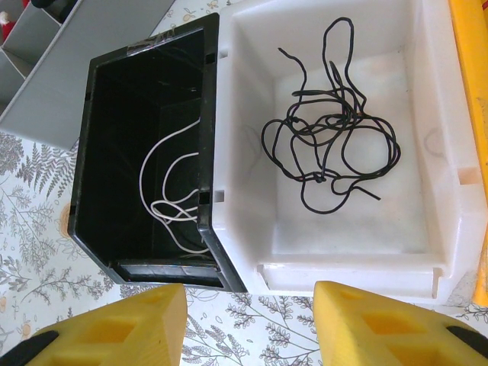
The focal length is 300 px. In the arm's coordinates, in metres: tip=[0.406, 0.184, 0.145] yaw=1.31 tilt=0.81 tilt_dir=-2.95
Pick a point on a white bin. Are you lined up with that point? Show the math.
White bin: pixel (343, 271)
Going straight down, the gripper lands at: (326, 278)
Error right in the image ~ 0.018 m
Error up in the image ~ 0.005 m
Image right, in the arm's axes = (cos(yaw), sin(yaw)) = (cos(1.31), sin(1.31)) = (0.258, 0.966)
Image up, in the arm's axes = (-sin(yaw), cos(yaw)) = (-0.966, 0.258)
Move = error right * image right + error up * image up = 0.018 * (0.258, 0.966) + 0.005 * (-0.966, 0.258) = (0.000, 0.019) m
Target = tip + move = (0.406, 0.184) + (0.000, 0.019) = (0.406, 0.203) m
Length of the move = sqrt(0.000**2 + 0.019**2) = 0.019 m
Lined up (within 0.02 m)? 0.019 < 0.02, so yes
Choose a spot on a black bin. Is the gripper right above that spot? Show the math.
Black bin: pixel (114, 91)
Going straight down, the gripper lands at: (326, 278)
Error right in the image ~ -0.144 m
Error up in the image ~ 0.148 m
Image right, in the arm's axes = (cos(yaw), sin(yaw)) = (cos(1.31), sin(1.31)) = (0.258, 0.966)
Image up, in the arm's axes = (-sin(yaw), cos(yaw)) = (-0.966, 0.258)
Move = error right * image right + error up * image up = -0.144 * (0.258, 0.966) + 0.148 * (-0.966, 0.258) = (-0.180, -0.101) m
Target = tip + move = (0.406, 0.184) + (-0.180, -0.101) = (0.226, 0.083) m
Length of the move = sqrt((-0.180)**2 + (-0.101)**2) = 0.206 m
Lined up (within 0.02 m)? 0.206 >= 0.02, so no
